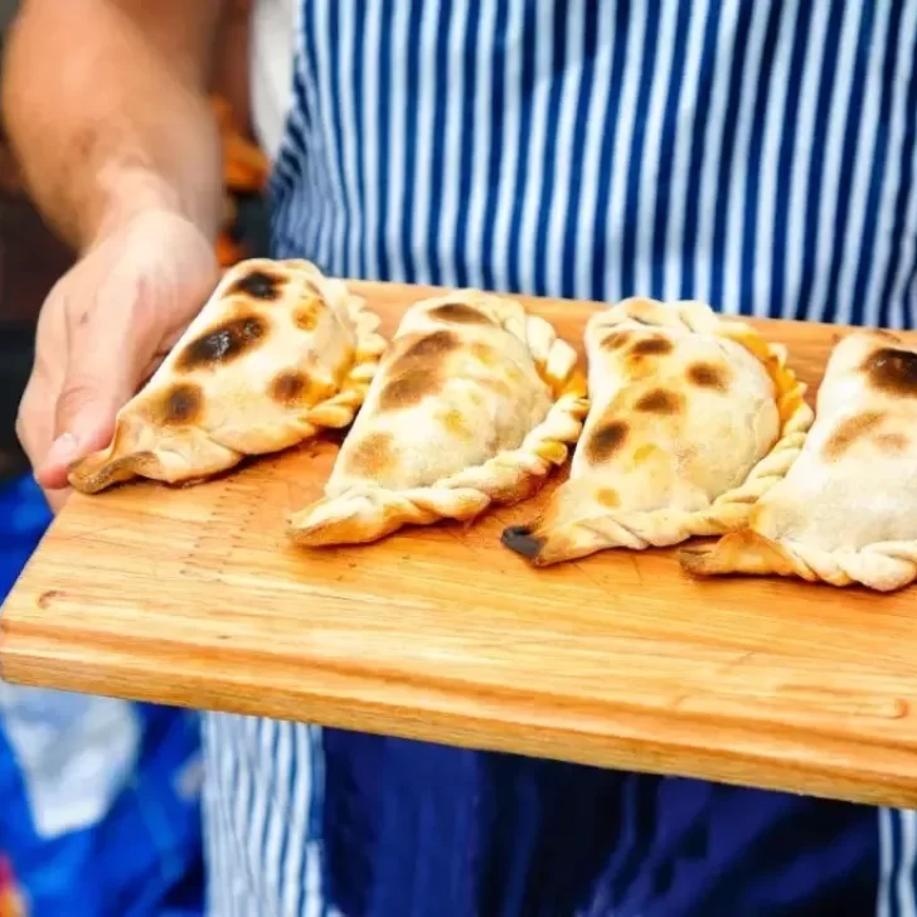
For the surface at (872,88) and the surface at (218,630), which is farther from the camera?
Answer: The surface at (872,88)
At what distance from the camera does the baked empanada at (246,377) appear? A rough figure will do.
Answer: Roughly 62 cm
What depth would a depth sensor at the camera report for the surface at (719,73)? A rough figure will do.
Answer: Roughly 66 cm
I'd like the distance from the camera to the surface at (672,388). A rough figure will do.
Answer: Roughly 61 cm
